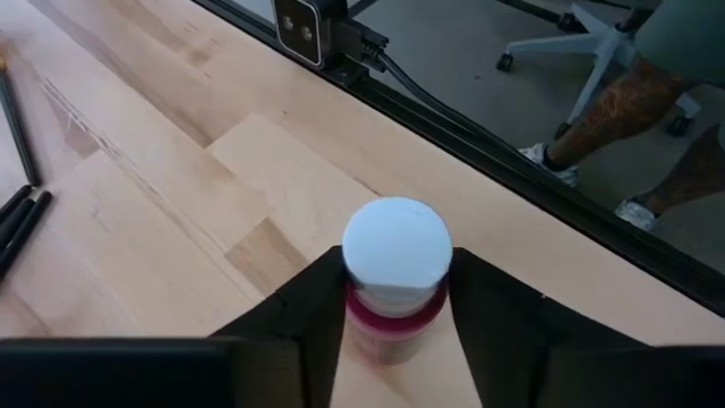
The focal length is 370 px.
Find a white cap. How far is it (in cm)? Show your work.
Location: (397, 238)
Edges: (379, 200), (420, 308)
Apparent size = √((420 - 379)² + (308 - 200)²) = 116 px
Real size ≈ 3.0 cm
Distance = focal length × real size / apparent size = 370 × 3.0 / 116 = 9.6 cm
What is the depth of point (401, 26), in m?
1.53
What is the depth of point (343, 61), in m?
0.26
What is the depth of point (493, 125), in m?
1.23
